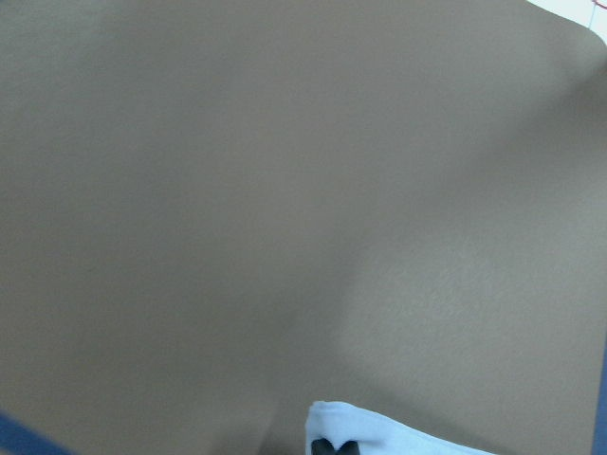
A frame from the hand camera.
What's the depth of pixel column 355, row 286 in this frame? 0.223 m
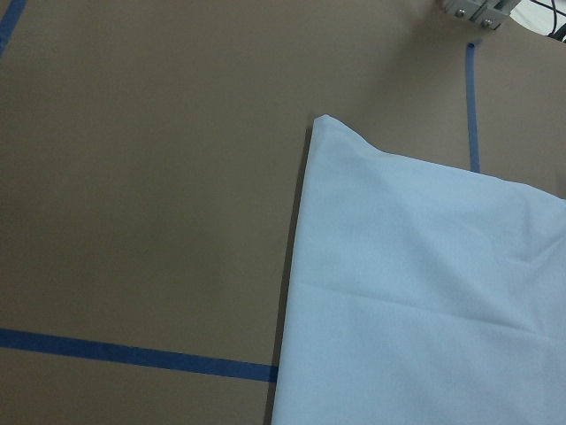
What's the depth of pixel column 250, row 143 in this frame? 0.321 m
